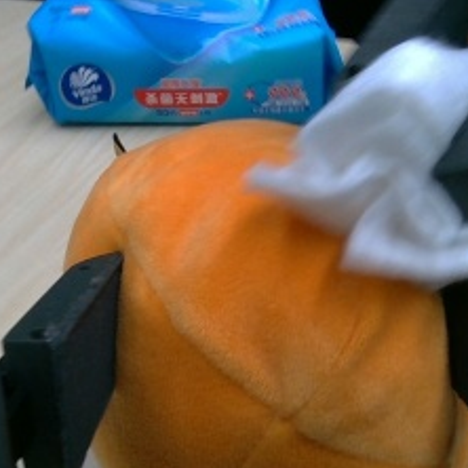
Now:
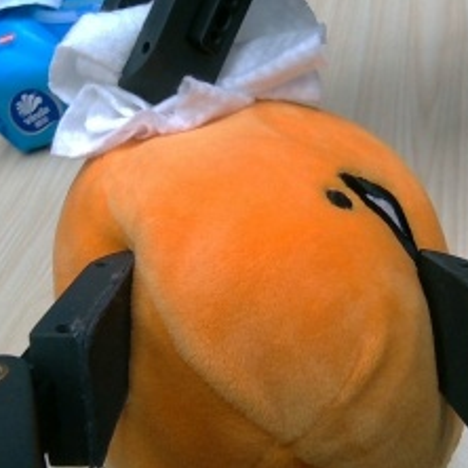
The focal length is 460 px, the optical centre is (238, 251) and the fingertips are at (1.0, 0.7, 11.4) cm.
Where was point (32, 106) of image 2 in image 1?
[86, 81]
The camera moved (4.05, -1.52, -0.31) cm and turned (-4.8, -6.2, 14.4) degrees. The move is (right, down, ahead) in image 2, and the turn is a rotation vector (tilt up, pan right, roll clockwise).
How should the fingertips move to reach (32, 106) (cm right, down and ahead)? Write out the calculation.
Match in image 1: (86, 81)
Lens distortion: small
Corrected for the turn = (86, 81) rotated by (4.8, 6.2, -14.4) degrees = (94, 80)
Disparity in x = 94 - 32 = 62 px
Pixels from centre = 94 - 238 = -144 px
Depth = (focal length × move right - pixels from centre × move ahead) / disparity = (460 × 4.05 - (-144) × (-0.31)) / 62 = (1863 - 44.64) / 62 = 1818.36 / 62 = 29.3 cm
Right of the camera = (x - centre x) × depth / focal length = (32 - 238) × 29.3 / 460 = -13.1 cm
Down from the camera = (y - centre y) × depth / focal length = (106 - 251) × 29.3 / 460 = -9.2 cm
From the fingertips = (right, down, depth) - fingertips = (-13.1, -9.2, 29.3) - (1.0, 0.7, 11.4) = (-14.1, -9.9, 17.9) cm
Between the fingers? no
